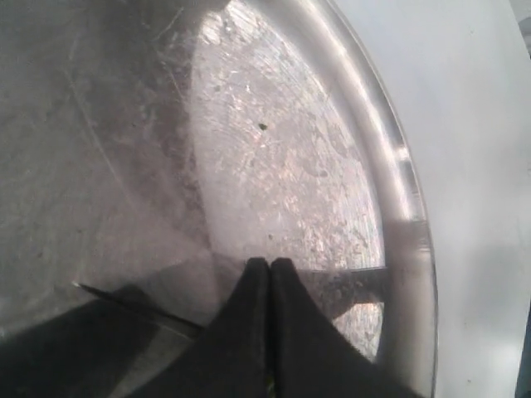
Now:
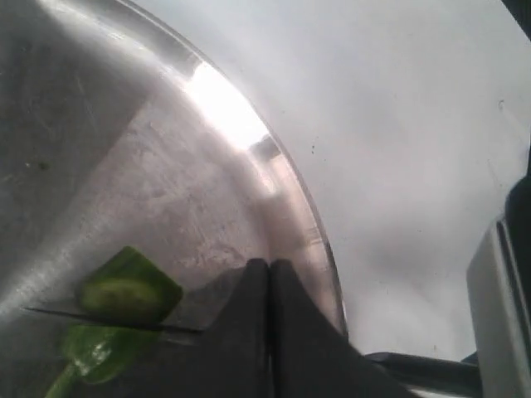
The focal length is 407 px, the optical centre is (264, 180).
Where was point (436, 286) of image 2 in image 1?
[480, 317]
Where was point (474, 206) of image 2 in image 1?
[510, 253]
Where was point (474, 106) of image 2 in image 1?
[518, 161]
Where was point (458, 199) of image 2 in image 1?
[501, 243]
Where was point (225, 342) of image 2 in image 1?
on the gripper
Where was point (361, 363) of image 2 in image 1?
on the gripper
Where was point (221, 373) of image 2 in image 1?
on the gripper
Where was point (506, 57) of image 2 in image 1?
out of view
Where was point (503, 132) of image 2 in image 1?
out of view
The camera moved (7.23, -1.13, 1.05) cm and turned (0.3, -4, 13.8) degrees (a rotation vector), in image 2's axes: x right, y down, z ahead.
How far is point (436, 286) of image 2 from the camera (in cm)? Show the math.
Same point in image 1: (480, 317)
Lens distortion: small
With the camera's turn undone = (480, 317) rotated by (-0.3, 4, -13.8) degrees = (546, 264)
Disparity in x = 546 − 436 = 110 px
Pixels from centre = 546 − 264 = 282 px
Depth = (focal length × move right − pixels from centre × move ahead) / disparity = (407 × 7.23 − 282 × 1.05) / 110 = (2942.61 − 296.1) / 110 = 2646.51 / 110 = 24.1 cm
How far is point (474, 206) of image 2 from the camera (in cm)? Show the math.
Same point in image 1: (510, 253)
Lens distortion: small
With the camera's turn undone = (510, 253) rotated by (-0.3, 4, -13.8) degrees = (562, 191)
Disparity in x = 562 − 474 = 88 px
Pixels from centre = 562 − 264 = 298 px
Depth = (focal length × move right − pixels from centre × move ahead) / disparity = (407 × 7.23 − 298 × 1.05) / 88 = (2942.61 − 312.9) / 88 = 2629.71 / 88 = 29.9 cm
